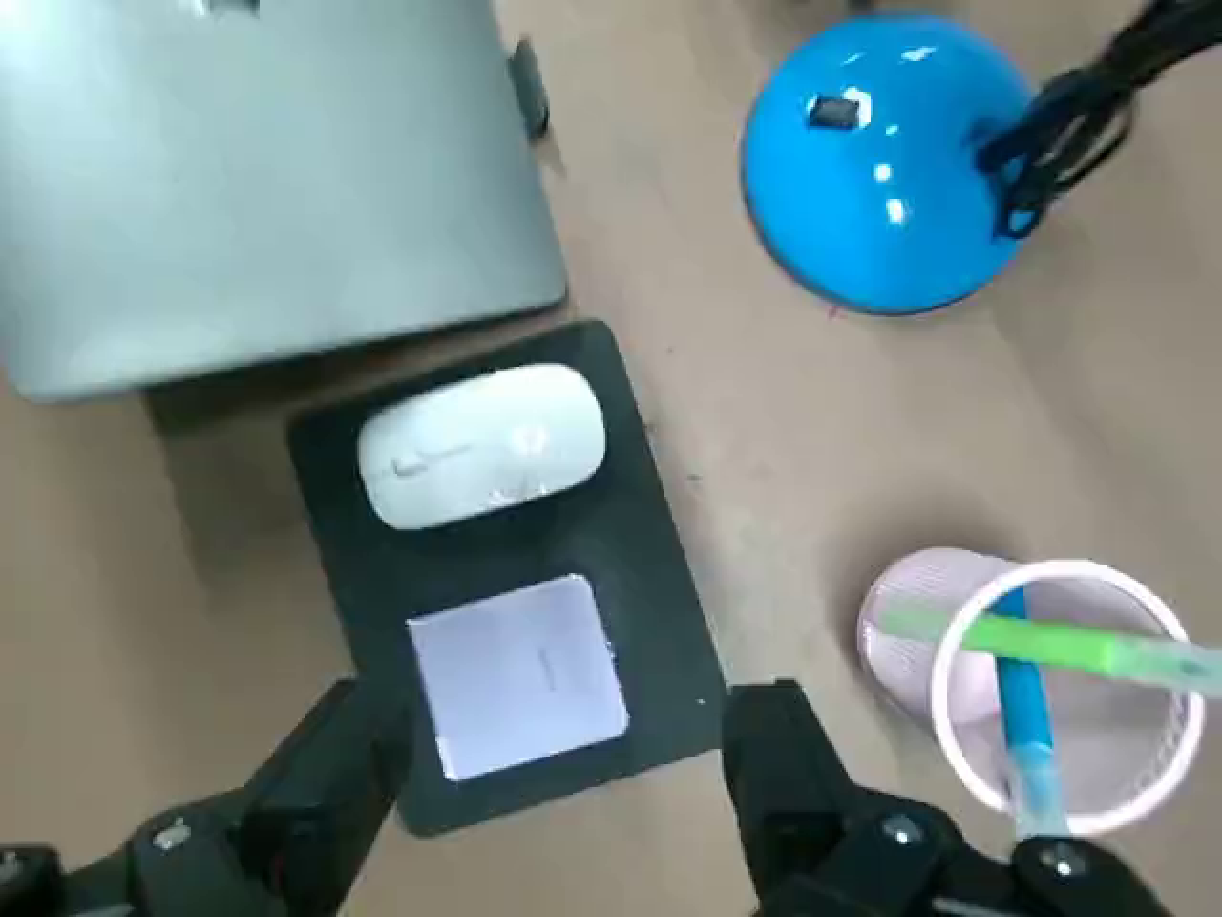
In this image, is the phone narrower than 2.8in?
No.
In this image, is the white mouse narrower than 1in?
No.
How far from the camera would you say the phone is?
13.5in.
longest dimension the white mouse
4.4in.
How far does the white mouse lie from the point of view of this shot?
12.7in.
